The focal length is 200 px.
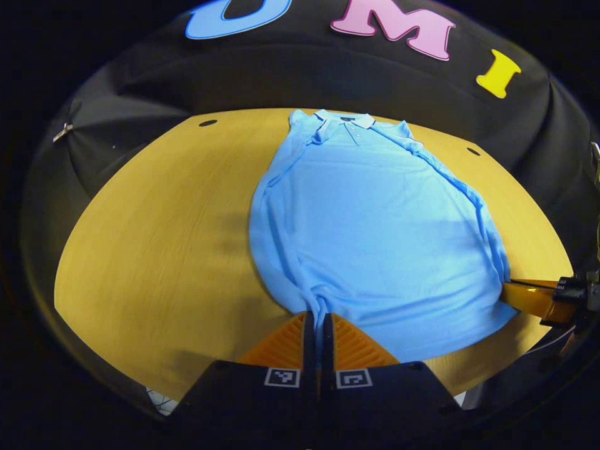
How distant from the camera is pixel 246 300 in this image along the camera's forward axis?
147 millimetres

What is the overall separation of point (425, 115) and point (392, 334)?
706 millimetres

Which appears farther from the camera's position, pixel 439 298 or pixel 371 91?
pixel 371 91

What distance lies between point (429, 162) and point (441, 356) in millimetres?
359

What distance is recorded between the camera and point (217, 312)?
0.453 ft

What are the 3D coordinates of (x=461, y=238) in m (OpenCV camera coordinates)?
(0.196, 0.018, 0.189)

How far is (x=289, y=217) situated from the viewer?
0.687ft

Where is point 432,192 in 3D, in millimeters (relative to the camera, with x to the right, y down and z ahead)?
(194, -56, 249)

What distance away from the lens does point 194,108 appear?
49.4 centimetres

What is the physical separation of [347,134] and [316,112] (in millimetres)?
154

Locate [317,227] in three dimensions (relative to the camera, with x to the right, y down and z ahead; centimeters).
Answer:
(1.8, 0.3, 20.2)

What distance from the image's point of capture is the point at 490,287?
5.42 inches

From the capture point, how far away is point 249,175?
0.264 m

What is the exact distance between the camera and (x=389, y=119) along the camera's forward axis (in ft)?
1.700

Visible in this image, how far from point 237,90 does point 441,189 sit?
0.601m

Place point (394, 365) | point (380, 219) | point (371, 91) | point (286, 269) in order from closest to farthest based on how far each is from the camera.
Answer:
1. point (394, 365)
2. point (286, 269)
3. point (380, 219)
4. point (371, 91)

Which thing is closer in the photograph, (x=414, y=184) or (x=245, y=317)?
(x=245, y=317)

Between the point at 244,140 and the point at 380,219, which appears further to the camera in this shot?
the point at 244,140

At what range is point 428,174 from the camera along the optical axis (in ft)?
0.936

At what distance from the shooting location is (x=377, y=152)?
0.325 m

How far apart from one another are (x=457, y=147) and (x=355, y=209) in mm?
540

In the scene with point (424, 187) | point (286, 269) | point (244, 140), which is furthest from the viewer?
point (244, 140)

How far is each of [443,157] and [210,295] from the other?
1.700ft
